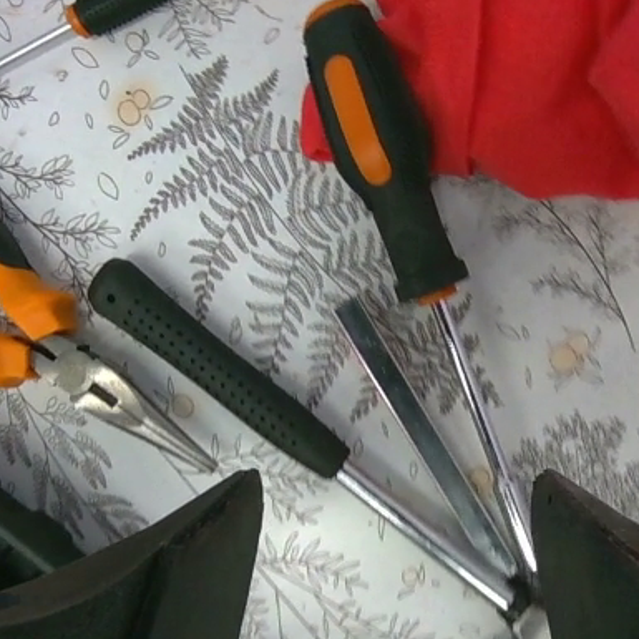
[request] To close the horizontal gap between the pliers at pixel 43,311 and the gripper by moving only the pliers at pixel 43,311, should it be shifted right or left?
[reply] right
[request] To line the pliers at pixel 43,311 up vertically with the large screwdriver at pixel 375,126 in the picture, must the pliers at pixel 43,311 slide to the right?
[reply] yes
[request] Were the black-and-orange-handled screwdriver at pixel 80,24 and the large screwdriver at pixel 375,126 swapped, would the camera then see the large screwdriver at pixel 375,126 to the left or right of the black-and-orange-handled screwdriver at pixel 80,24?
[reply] left
